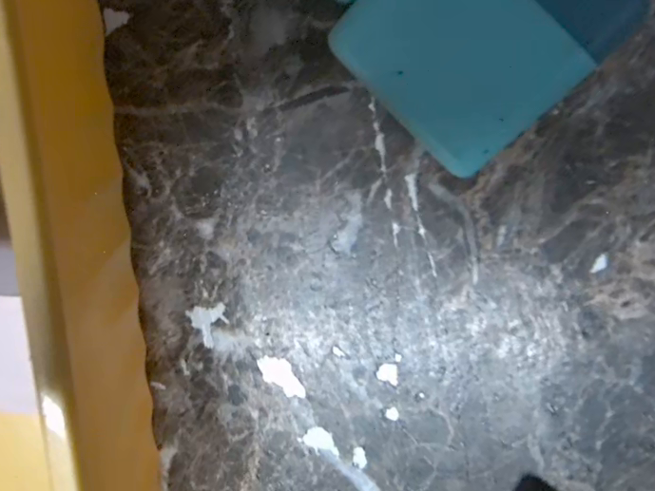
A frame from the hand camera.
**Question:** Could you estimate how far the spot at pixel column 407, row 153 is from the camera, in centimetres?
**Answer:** The camera is 15.9 centimetres from the spot at pixel column 407, row 153.

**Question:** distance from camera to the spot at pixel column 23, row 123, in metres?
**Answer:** 0.096 metres.

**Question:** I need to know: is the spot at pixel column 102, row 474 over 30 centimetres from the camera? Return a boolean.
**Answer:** False

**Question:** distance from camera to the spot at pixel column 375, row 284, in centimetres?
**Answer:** That's 17.2 centimetres.

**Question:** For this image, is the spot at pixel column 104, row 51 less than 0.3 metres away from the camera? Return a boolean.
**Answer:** True

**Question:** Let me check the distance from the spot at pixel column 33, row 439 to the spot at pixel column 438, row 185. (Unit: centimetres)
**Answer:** About 14.0 centimetres.

